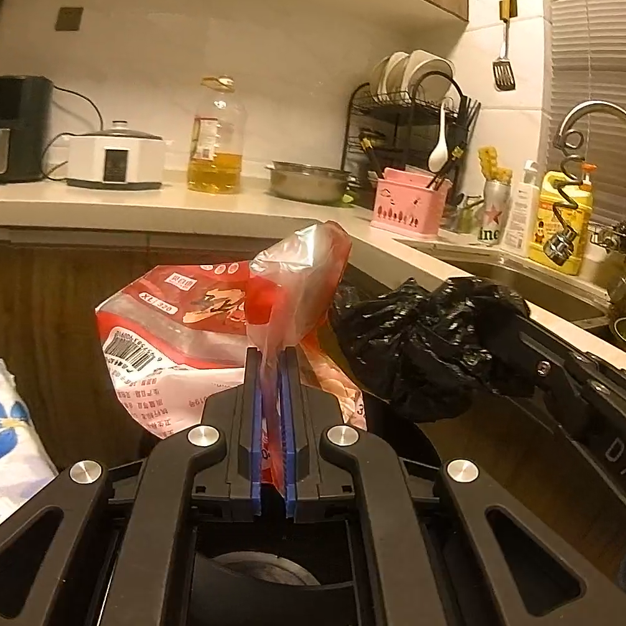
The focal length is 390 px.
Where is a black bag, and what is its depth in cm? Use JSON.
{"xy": [423, 341], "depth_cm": 15.0}
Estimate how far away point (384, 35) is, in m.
1.293
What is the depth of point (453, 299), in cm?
14.6
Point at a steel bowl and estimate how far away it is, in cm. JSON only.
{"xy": [308, 181], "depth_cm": 113.6}
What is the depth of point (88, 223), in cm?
67.2
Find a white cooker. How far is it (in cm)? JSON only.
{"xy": [115, 163], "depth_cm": 86.9}
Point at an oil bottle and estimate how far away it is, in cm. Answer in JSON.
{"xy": [216, 135], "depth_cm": 102.7}
